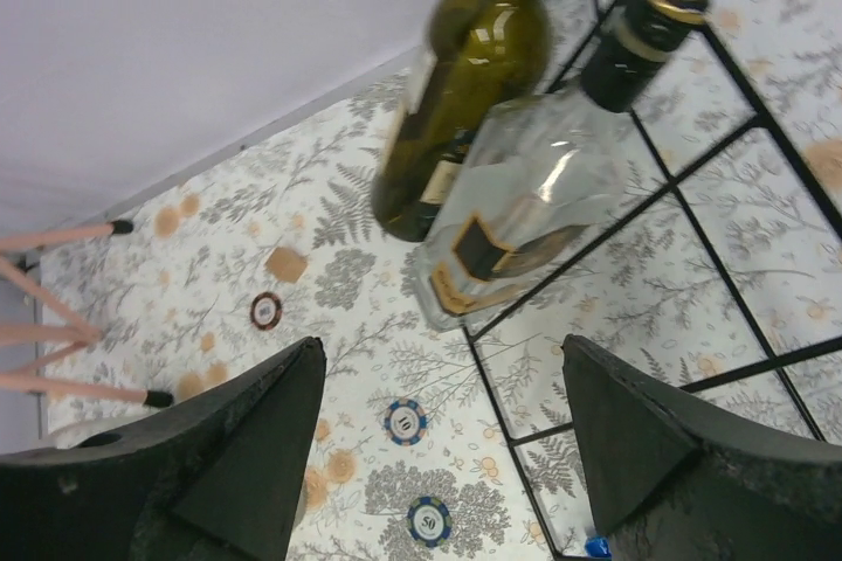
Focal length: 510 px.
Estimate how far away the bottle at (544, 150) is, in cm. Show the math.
True size ≈ 7.9 cm
Opposite edges: (486, 120), (622, 192)
Size in the image = sqrt((622 - 486)^2 + (192 - 120)^2) = 154 px
Distance from the camera = focal length * true size / size in the image = 510 * 7.9 / 154 = 26.2 cm
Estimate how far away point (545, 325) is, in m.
0.408
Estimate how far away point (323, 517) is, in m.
0.461
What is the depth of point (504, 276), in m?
0.312
